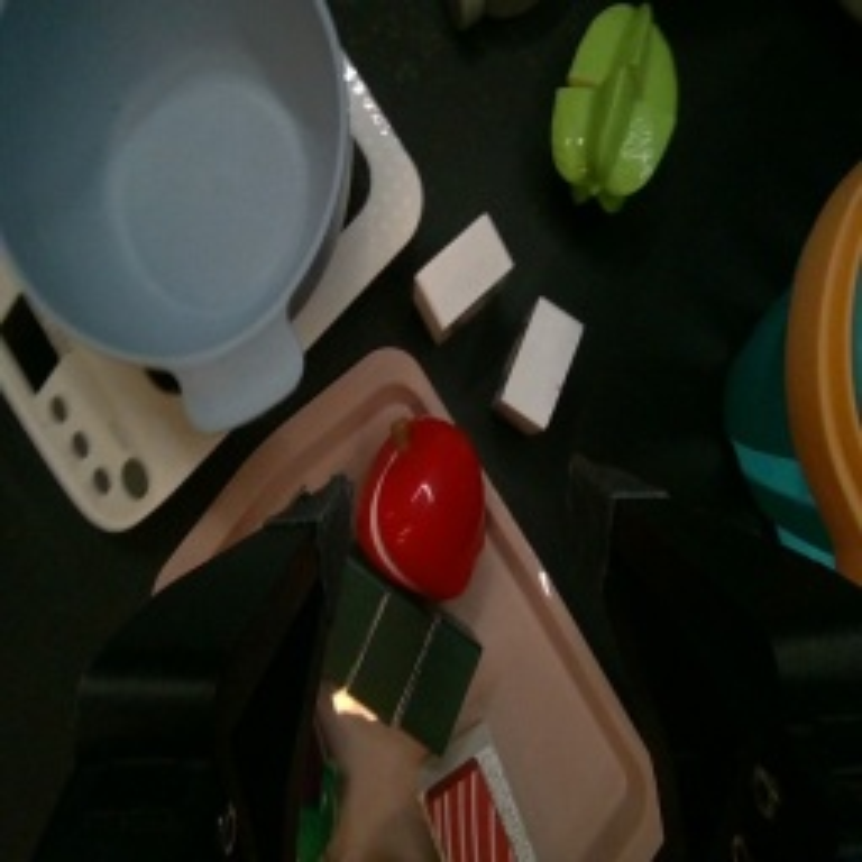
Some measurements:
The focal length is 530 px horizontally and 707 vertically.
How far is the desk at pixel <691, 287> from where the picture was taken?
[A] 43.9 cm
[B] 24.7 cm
[B]
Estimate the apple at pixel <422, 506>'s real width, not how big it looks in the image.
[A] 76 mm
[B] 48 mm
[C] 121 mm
[B]
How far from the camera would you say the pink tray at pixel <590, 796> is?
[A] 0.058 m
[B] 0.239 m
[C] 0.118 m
[B]
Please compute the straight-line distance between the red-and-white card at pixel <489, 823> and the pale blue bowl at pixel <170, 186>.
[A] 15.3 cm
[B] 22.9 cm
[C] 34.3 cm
[B]
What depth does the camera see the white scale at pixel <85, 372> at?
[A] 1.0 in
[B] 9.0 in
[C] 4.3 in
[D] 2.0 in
[B]
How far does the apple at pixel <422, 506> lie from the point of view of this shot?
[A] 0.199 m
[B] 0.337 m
[A]
